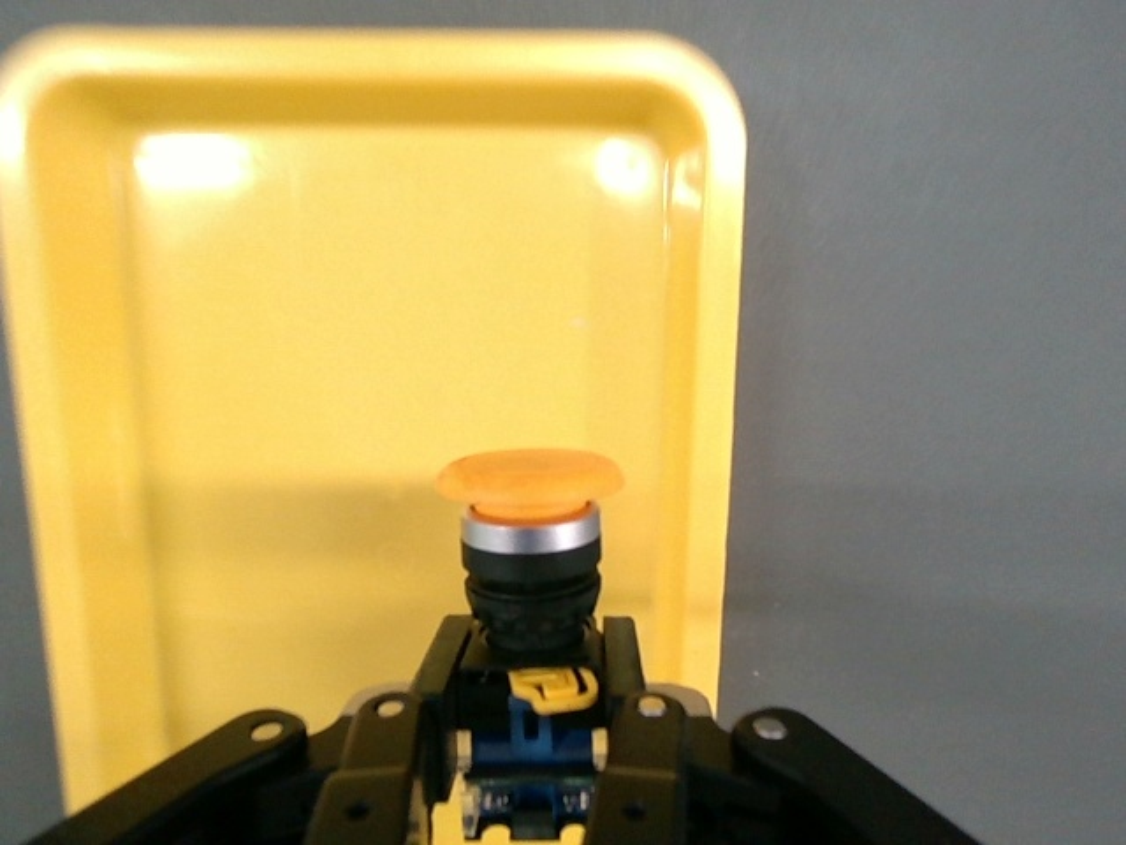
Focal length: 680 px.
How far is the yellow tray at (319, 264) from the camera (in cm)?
25.4
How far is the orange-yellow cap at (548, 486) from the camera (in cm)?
14.5
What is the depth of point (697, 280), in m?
0.245
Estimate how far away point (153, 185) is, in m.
0.267
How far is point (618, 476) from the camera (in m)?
0.150
